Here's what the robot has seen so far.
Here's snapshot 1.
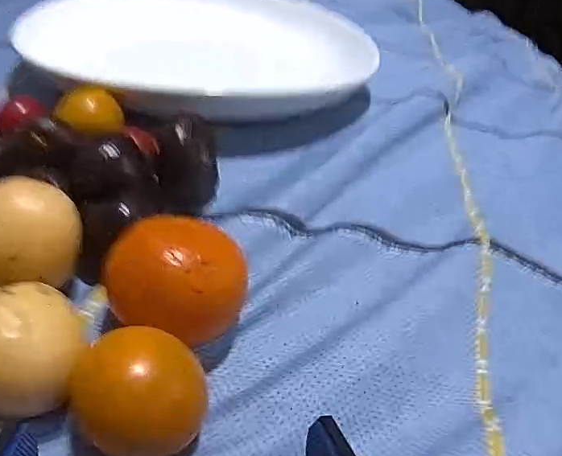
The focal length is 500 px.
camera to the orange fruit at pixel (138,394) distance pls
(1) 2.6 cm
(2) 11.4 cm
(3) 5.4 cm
2
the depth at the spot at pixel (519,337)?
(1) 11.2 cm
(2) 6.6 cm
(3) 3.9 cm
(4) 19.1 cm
4
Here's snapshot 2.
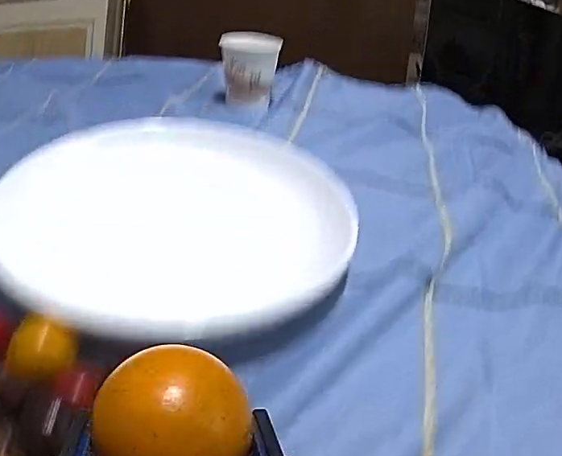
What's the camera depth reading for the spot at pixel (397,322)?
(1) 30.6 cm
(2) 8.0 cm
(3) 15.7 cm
1
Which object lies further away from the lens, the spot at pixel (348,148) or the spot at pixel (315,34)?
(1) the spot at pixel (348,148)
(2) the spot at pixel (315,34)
2
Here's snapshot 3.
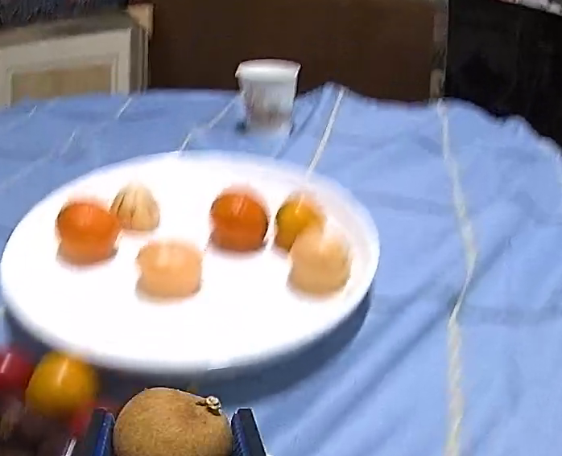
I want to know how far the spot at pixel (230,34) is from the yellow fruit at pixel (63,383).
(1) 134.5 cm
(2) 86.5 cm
1
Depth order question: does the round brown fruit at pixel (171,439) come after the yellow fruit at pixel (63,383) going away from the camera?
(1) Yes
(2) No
2
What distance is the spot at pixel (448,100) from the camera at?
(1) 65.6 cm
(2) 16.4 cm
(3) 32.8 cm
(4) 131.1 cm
4
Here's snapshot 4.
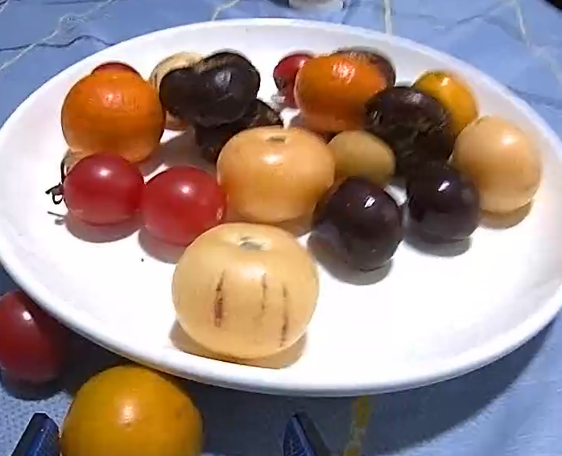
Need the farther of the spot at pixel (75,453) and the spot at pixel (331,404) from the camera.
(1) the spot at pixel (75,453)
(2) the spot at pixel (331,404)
2
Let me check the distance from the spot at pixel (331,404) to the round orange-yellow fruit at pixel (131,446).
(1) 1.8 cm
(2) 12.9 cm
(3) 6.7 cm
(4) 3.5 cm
3
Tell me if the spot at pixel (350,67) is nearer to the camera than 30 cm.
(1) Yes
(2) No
1
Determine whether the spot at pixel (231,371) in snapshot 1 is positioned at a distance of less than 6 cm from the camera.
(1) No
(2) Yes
1
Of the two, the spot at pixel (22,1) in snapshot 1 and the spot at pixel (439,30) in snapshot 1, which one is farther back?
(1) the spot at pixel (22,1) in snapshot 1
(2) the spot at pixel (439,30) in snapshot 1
2
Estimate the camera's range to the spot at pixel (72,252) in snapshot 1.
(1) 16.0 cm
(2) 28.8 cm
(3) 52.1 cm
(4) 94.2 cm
1
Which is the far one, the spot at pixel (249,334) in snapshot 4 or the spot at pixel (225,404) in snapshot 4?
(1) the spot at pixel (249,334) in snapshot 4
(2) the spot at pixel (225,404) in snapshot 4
2
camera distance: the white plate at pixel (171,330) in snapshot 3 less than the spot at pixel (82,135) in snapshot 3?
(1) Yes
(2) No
1
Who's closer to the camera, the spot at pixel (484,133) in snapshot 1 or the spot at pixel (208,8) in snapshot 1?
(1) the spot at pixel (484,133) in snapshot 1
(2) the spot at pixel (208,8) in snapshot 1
1
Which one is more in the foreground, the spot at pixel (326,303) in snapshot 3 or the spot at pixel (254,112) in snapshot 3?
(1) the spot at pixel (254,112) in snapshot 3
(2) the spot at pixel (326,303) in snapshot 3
2
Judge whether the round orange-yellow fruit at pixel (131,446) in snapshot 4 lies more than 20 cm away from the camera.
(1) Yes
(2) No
2
